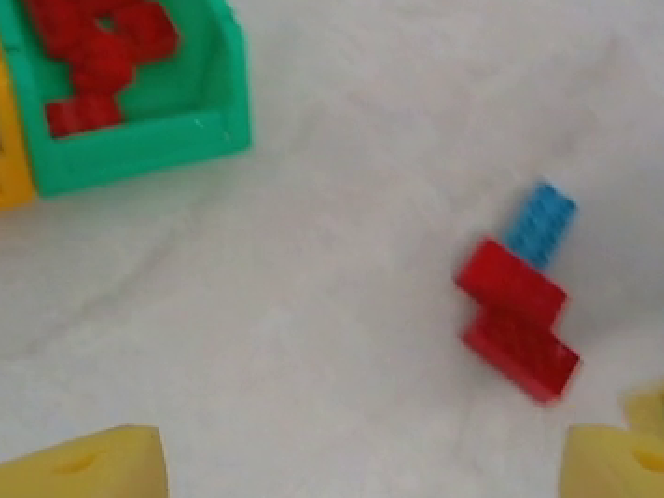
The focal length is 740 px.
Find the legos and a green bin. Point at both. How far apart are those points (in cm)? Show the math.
Legos: pixel (517, 297), depth ≈ 43.8 cm
Green bin: pixel (144, 138), depth ≈ 39.7 cm
Gap in the image plane ≈ 23.0 cm
Depth gap = 43.8 - 39.7 = 4.1 cm
Total distance = √(gap in the image plane² + depth gap²) = √(23.0² + 4.1²) = 23.4 cm
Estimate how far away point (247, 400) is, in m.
0.385
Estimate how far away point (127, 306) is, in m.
0.393
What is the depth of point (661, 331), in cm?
47.9
